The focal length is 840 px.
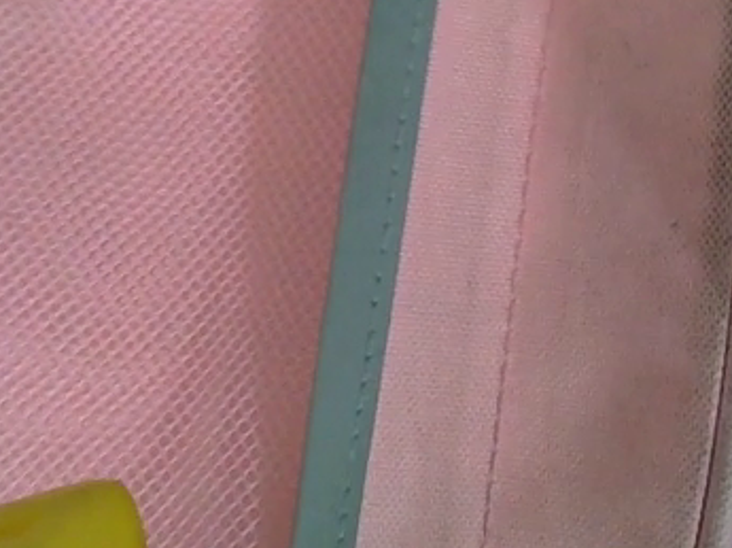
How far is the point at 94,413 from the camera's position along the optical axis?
0.139 meters

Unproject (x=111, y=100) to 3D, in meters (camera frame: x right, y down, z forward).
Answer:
(-0.041, -0.028, 0.142)

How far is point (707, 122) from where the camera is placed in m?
0.120

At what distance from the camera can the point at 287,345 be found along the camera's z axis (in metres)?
0.135

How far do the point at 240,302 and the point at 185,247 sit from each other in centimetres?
1.3

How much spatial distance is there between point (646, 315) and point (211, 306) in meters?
0.068

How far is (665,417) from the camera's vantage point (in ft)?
0.384

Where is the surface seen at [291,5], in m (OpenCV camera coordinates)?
(-0.012, -0.045, 0.140)

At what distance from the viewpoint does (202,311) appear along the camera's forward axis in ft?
0.453

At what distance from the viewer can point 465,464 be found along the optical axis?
0.125 m

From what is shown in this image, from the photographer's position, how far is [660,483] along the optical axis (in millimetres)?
116

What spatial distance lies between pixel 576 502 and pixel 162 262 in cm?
7.4

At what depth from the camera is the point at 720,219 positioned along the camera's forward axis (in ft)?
0.385

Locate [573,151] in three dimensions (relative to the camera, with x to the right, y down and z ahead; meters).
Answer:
(0.032, -0.019, 0.126)

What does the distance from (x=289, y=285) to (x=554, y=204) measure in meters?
0.044

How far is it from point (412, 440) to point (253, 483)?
2.6 cm

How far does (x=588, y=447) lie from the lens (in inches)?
4.81
